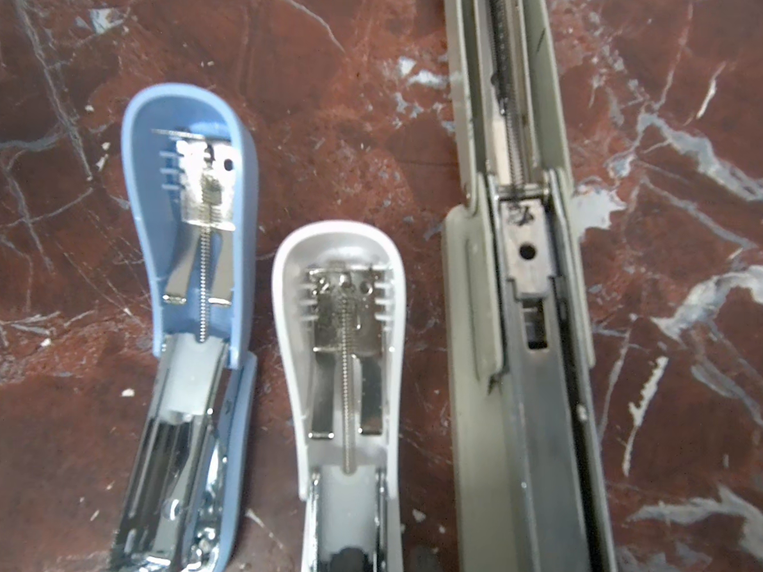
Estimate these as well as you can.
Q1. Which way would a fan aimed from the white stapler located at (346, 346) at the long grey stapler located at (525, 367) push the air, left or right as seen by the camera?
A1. right

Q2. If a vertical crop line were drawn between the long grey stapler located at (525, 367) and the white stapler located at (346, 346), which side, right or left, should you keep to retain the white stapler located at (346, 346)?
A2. left

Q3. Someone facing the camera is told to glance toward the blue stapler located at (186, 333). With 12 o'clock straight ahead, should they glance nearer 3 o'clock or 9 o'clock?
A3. 3 o'clock

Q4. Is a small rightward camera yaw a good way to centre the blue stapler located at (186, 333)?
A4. no

